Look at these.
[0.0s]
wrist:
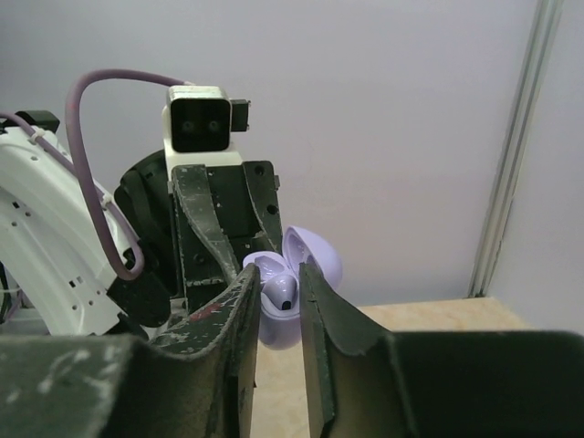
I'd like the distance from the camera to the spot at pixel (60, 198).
Close to 13.5 in.
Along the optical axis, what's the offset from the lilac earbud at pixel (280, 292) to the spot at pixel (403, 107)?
About 22.3 in further away.
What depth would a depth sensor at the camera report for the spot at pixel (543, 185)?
The depth is 28.6 in.
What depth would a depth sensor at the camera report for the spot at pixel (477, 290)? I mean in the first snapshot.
The camera is 34.8 in from the spot at pixel (477, 290).
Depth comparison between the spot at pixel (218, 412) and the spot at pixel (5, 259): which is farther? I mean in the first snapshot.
Looks like the spot at pixel (5, 259).
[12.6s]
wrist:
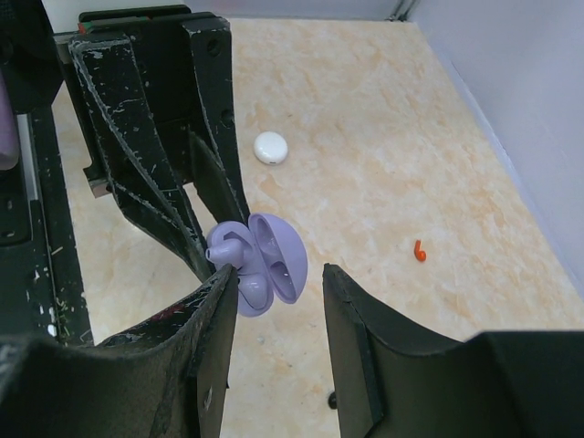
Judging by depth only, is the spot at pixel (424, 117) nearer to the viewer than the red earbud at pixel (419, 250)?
No.
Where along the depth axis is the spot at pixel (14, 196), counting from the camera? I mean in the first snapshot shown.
14.2 in from the camera.
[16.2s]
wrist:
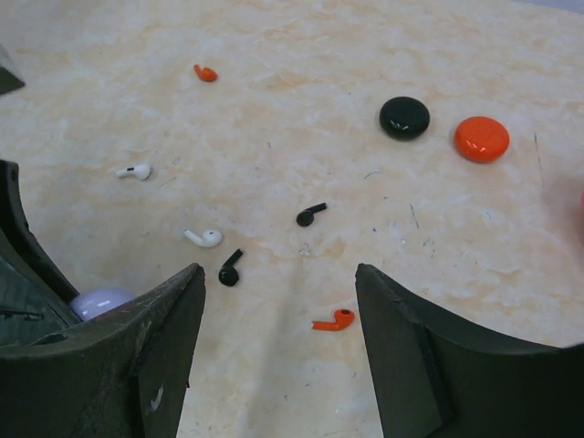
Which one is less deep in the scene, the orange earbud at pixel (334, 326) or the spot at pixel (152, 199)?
The orange earbud at pixel (334, 326) sits closer.
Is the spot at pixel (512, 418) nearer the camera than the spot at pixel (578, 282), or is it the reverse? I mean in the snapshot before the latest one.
The spot at pixel (512, 418) is closer.
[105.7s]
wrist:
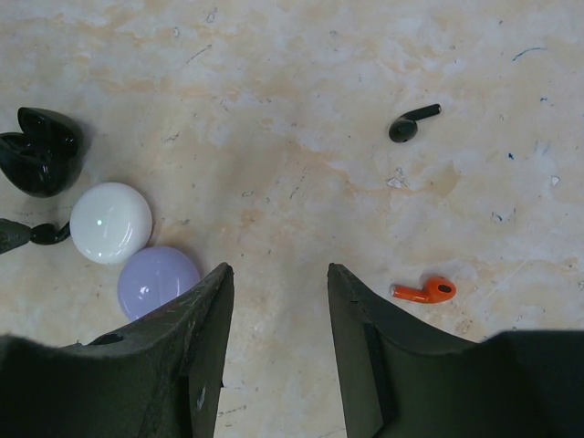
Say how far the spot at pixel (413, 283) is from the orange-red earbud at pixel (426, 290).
Roughly 0.3 in in a straight line.
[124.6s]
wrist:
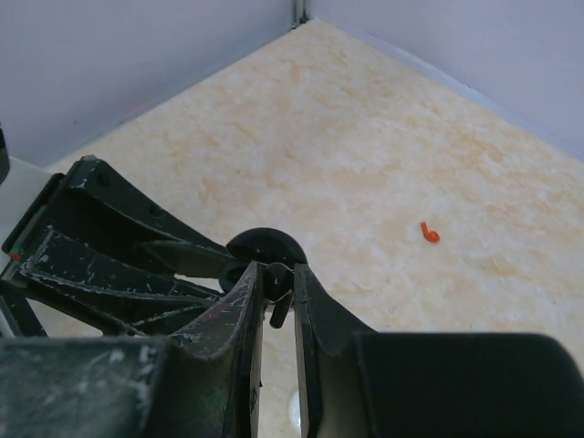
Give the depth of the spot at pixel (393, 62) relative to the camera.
I'd estimate 26.4 in.
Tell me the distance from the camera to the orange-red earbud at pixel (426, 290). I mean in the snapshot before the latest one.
Roughly 7.6 in.
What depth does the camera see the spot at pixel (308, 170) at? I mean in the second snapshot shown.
Looks like 20.7 in.
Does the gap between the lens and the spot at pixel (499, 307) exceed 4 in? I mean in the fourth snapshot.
Yes.
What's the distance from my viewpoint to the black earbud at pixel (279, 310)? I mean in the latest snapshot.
About 6.0 in from the camera.
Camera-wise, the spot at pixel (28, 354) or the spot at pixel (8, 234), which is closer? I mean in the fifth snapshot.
The spot at pixel (28, 354), it seems.
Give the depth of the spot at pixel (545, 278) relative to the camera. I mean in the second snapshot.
Estimated at 22.9 in.
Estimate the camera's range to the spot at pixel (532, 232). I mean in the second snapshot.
I'd say 24.3 in.
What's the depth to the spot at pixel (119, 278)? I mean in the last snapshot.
About 7.1 in from the camera.
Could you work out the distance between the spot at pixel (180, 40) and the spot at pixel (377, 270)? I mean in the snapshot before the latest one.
Around 7.4 in.
